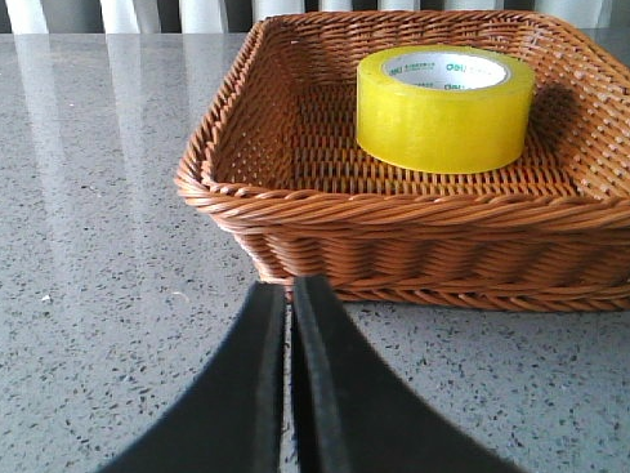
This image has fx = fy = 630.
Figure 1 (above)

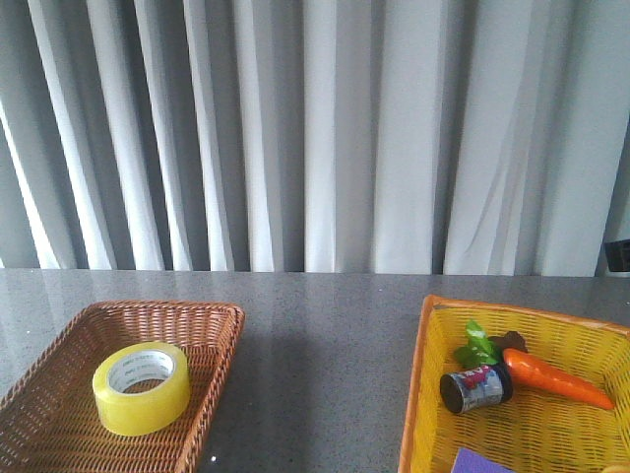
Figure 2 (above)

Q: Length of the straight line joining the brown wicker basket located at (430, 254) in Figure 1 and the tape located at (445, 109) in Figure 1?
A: 13.3 cm.
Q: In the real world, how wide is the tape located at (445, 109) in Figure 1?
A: 10.9 cm.
